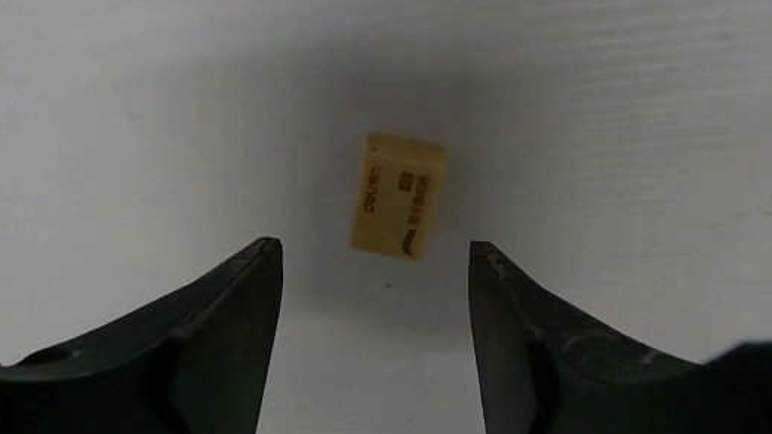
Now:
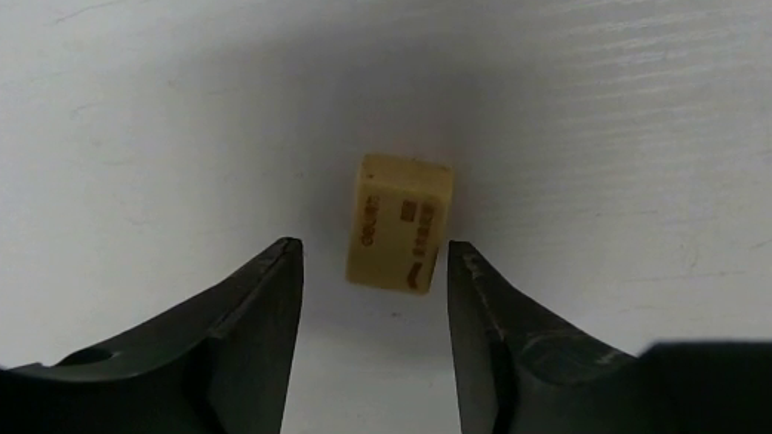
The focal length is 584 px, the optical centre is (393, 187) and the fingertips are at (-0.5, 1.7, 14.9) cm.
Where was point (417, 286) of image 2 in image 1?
[411, 252]
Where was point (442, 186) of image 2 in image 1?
[436, 160]
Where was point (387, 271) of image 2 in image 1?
[385, 238]
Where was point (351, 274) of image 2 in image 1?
[354, 239]
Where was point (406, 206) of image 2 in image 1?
[404, 177]
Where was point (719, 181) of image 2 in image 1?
[676, 166]
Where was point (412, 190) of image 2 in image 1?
[410, 162]
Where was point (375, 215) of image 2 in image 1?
[376, 184]
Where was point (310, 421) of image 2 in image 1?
[303, 393]
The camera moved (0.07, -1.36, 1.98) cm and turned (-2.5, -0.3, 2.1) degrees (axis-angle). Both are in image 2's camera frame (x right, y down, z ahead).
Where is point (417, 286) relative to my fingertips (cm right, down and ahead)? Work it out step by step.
Match in image 1: (411, 252)
Lens distortion: small
With the camera's turn undone = (411, 252) rotated by (2.5, 0.3, -2.1) degrees = (416, 226)
Disparity in y = 226 - 286 = -60 px
Pixels from centre = 226 - 187 = 39 px
Depth = (focal length × move down - pixels from centre × move ahead) / disparity = (584 × (-1.36) - 39 × 1.98) / (-60) = (-794.24 - 77.22) / (-60) = -871.46 / (-60) = 14.5 cm
Right of the camera = (x - centre x) × depth / focal length = (417 - 393) × 14.5 / 584 = 0.6 cm
Down from the camera = (y - centre y) × depth / focal length = (286 - 187) × 14.5 / 584 = 2.5 cm
Offset = (right, down, depth) - fingertips = (0.6, 2.5, 14.5) - (-0.5, 1.7, 14.9) = (1.1, 0.8, -0.4) cm
Would the fingertips close on that exact spot? yes
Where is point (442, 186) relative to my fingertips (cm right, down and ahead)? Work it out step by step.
Match in image 1: (436, 160)
Lens distortion: small
With the camera's turn undone = (436, 160) rotated by (2.5, 0.3, -2.1) degrees = (438, 133)
Disparity in y = 133 - 186 = -53 px
Pixels from centre = 133 - 187 = -54 px
Depth = (focal length × move down - pixels from centre × move ahead) / disparity = (584 × (-1.36) - (-54) × 1.98) / (-53) = (-794.24 - (-106.92)) / (-53) = -687.32 / (-53) = 13.0 cm
Right of the camera = (x - centre x) × depth / focal length = (442 - 393) × 13.0 / 584 = 1.1 cm
Down from the camera = (y - centre y) × depth / focal length = (186 - 187) × 13.0 / 584 = 0.0 cm
Offset = (right, down, depth) - fingertips = (1.1, 0.0, 13.0) - (-0.5, 1.7, 14.9) = (1.6, -1.7, -1.9) cm
Would the fingertips close on that exact spot? no
